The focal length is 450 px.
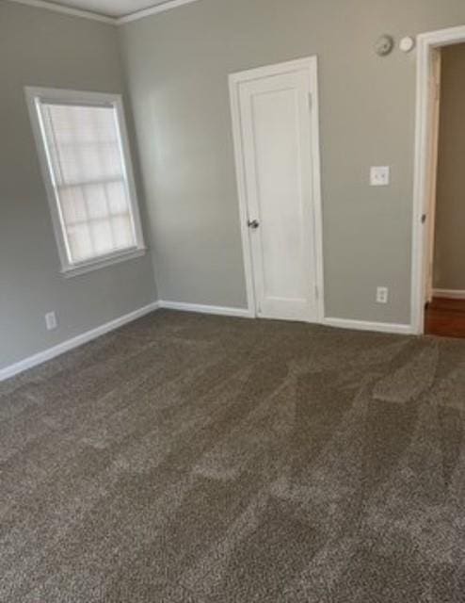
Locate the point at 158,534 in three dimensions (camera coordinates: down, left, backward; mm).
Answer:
(978, 310, -1907)

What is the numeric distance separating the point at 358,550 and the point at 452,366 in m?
1.73

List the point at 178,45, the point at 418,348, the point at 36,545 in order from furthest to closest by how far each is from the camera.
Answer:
the point at 178,45 → the point at 418,348 → the point at 36,545

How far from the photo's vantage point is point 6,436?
2.78 m

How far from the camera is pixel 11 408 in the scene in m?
3.12

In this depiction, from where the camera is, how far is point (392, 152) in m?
3.33

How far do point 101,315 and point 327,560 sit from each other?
10.5ft

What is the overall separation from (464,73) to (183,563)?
174 inches

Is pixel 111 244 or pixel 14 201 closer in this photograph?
pixel 14 201

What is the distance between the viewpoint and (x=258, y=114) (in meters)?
3.78

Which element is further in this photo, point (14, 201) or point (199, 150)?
point (199, 150)

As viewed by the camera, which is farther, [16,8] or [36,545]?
[16,8]

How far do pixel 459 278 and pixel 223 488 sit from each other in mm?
3499

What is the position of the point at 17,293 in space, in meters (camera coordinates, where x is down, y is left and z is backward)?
(-0.06, 1.70, -3.59)

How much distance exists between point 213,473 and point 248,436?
344mm

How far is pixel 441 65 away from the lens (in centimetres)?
409

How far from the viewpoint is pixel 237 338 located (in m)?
3.92

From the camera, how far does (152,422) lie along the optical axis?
277cm

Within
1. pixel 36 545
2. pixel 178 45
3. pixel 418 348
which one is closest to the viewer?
pixel 36 545

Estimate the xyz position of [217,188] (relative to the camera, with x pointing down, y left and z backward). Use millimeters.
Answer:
(-1039, 135, -4195)

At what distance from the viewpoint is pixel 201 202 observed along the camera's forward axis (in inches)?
170

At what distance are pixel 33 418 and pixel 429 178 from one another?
3377 millimetres

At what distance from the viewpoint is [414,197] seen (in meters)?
3.33
